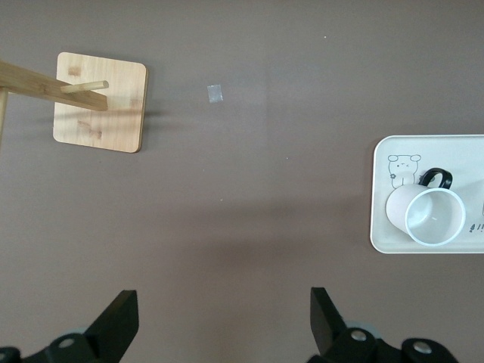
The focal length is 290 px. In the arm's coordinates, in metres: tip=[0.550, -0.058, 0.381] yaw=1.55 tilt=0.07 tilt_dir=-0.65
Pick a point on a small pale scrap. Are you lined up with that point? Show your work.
Small pale scrap: at (215, 92)
Where the gripper would land: (248, 187)
Error right in the image ≈ -0.055 m
Error up in the image ≈ 0.173 m
Image right, in the arm's axes = (cos(yaw), sin(yaw)) = (cos(1.55), sin(1.55)) = (0.021, 1.000)
Image up, in the arm's axes = (-sin(yaw), cos(yaw)) = (-1.000, 0.021)
Move = error right × image right + error up × image up = -0.055 × (0.021, 1.000) + 0.173 × (-1.000, 0.021) = (-0.174, -0.051) m
New position = tip + move = (0.550, -0.058) + (-0.174, -0.051) = (0.376, -0.109) m
Distance to move = √((-0.174)² + (-0.051)²) = 0.181 m
Lined up (within 0.02 m)? 0.181 ≥ 0.02, so no
